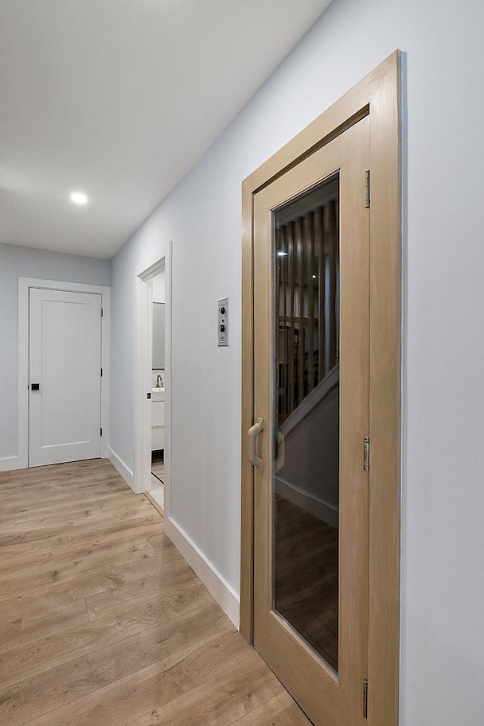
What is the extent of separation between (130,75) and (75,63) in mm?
224

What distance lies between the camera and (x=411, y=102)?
95 centimetres

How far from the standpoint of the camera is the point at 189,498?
7.78 ft

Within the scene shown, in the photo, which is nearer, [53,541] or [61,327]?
[53,541]

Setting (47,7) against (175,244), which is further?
(175,244)

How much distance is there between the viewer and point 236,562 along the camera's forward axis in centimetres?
182

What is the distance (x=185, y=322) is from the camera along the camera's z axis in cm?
244

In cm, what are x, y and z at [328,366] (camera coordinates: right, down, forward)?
(30, 1, 128)

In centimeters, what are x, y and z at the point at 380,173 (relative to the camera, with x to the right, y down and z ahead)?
(39, -54, 102)

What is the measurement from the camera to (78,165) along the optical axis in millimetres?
2376

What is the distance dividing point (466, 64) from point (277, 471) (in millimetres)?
1415

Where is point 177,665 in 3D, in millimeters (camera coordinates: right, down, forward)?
(-278, 1314, 1584)

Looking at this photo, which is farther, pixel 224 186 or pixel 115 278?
pixel 115 278

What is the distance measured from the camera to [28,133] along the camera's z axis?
2.03 meters

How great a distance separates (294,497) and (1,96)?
2295mm

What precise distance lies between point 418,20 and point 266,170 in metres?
0.71

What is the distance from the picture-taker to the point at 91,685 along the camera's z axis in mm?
1489

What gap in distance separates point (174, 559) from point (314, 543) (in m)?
1.43

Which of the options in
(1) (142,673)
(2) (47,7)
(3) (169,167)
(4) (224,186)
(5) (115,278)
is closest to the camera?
(2) (47,7)

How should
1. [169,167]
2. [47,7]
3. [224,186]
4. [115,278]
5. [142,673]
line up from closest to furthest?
[47,7]
[142,673]
[224,186]
[169,167]
[115,278]

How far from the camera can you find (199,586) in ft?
6.99

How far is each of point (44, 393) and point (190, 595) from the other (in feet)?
10.9

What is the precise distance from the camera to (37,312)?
437cm
